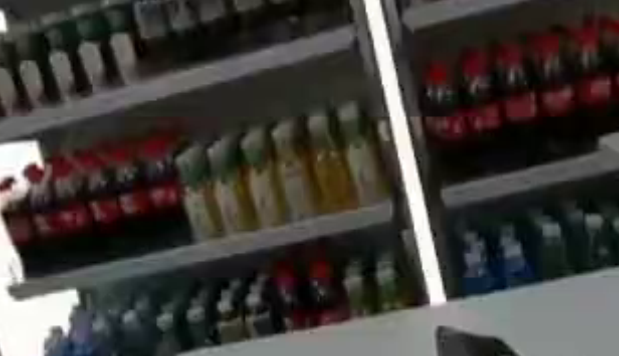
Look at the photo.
**Question:** Range to the spot at pixel (533, 91)? I need it in feet. Roughly is fine.
**Answer:** 4

**Question:** Range to the spot at pixel (581, 99)? I need it in feet. Roughly is fine.
**Answer:** 4

**Question:** Range to the spot at pixel (155, 210)? I need it in feet. Roughly is fine.
**Answer:** 5

**Question:** Range to the spot at pixel (328, 352)? I need it in feet. Roughly is fine.
**Answer:** 2

